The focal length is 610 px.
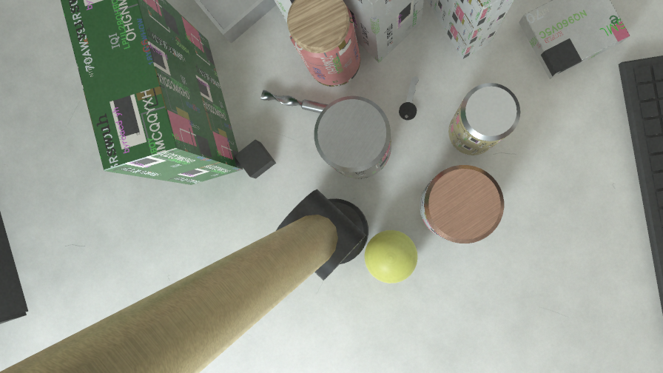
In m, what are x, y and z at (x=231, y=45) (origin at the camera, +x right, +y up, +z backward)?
(-0.117, 0.165, -0.716)

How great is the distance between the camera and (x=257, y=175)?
0.692 meters

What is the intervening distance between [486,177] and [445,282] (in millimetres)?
158

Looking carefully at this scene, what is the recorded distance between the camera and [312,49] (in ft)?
1.815

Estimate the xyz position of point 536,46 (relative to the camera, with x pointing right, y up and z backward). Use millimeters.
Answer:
(223, 152, -664)

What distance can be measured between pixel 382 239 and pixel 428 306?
10.1cm

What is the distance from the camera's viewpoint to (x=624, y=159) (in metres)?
0.664

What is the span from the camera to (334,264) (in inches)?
20.02

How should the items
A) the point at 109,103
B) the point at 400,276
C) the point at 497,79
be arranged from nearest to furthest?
the point at 109,103
the point at 400,276
the point at 497,79

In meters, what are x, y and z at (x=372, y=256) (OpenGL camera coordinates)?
(0.043, -0.073, -0.637)

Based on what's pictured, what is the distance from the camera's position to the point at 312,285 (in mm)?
692

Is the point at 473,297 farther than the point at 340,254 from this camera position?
Yes

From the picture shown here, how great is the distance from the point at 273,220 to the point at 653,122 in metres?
0.423

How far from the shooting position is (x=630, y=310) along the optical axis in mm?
656

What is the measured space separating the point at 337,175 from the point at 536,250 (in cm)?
23.3

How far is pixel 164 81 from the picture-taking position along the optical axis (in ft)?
1.676

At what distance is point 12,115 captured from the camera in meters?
0.740

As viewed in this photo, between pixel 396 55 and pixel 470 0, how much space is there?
161 millimetres

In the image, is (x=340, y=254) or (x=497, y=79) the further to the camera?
(x=497, y=79)

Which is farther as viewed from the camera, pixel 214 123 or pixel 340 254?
pixel 214 123

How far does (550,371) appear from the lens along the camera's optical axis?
0.661 meters

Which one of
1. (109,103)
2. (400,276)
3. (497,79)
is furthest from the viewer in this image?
(497,79)

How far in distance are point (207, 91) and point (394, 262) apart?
0.869 feet
